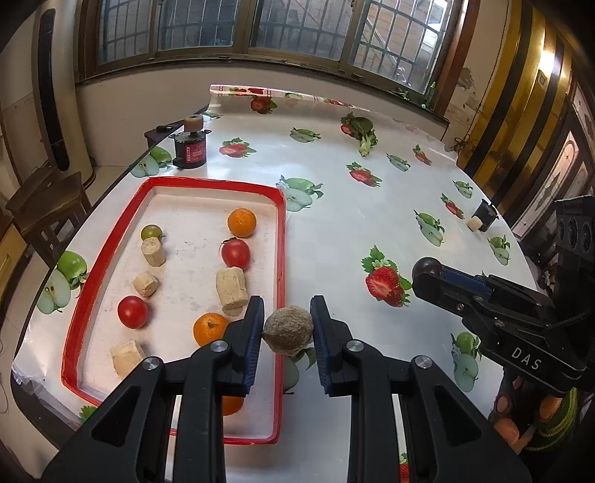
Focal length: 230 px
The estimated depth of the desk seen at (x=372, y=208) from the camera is 38 cm.
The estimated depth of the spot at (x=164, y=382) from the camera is 6 cm.
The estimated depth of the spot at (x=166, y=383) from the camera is 6 cm.
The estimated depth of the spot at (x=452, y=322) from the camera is 25 cm.
